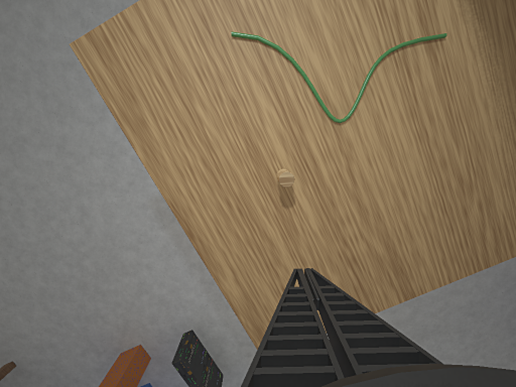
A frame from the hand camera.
How far apart are the jaw tips and the cylinder?
A. 38.3 centimetres
B. 24.9 centimetres
B
Compute the distance from the fingertips to the point at (271, 194).
A. 45.6 centimetres
B. 29.5 centimetres
C. 70.3 centimetres
D. 19.1 centimetres
B
The gripper tips — how far from the point at (290, 70)?
A. 50.1 centimetres
B. 34.7 centimetres
B
Am I, at my fingertips, closer than 44 centimetres to the point at (299, 171)?
A. No
B. Yes
B
